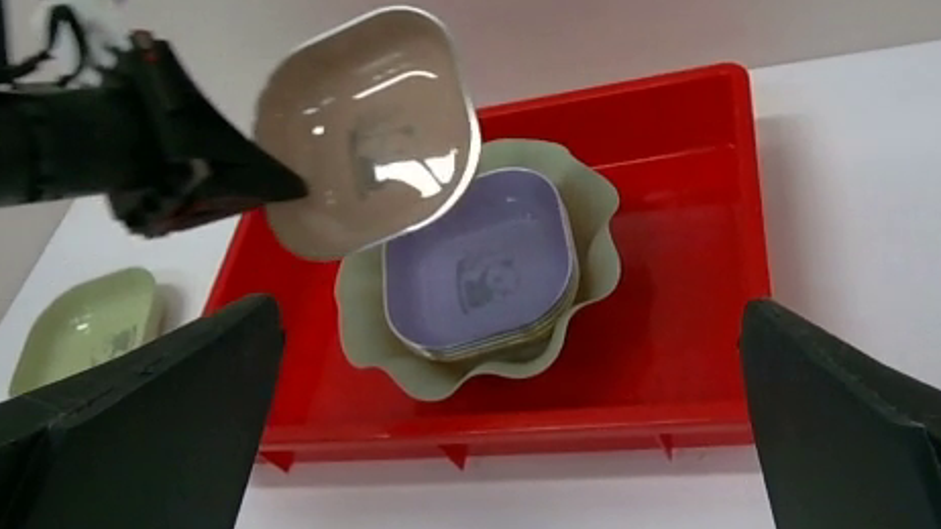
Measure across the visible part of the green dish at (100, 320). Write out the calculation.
Real span ≈ 14.5 cm
Edge pixels: (22, 352), (157, 295)
Apparent span = √((157 - 22)² + (352 - 295)²) = 147 px
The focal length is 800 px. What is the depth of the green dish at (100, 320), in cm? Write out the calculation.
Depth = focal length × real span / apparent span = 800 × 14.5 / 147 = 78.9 cm
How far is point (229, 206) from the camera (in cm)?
45.4
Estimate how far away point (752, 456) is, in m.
0.496
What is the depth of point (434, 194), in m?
0.460
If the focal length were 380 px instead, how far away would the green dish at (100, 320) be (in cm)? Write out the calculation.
Depth = focal length × real span / apparent span = 380 × 14.5 / 147 = 37.5 cm
